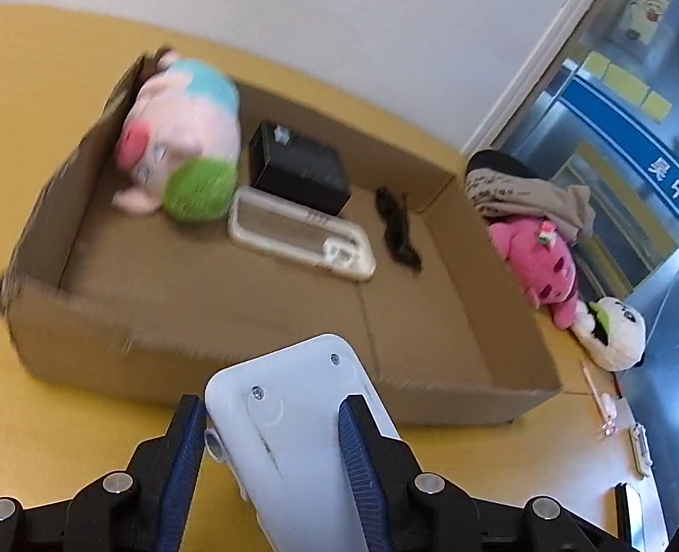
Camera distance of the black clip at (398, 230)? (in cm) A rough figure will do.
Somewhere near 48 cm.
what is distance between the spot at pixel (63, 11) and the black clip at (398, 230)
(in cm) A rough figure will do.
Close to 81 cm.
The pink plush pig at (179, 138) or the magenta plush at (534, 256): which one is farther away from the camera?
That would be the magenta plush.
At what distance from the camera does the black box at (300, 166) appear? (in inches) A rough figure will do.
It's 15 in away.
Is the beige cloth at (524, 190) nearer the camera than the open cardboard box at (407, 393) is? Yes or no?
no
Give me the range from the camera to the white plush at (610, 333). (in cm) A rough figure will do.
It's roughly 63 cm from the lens.
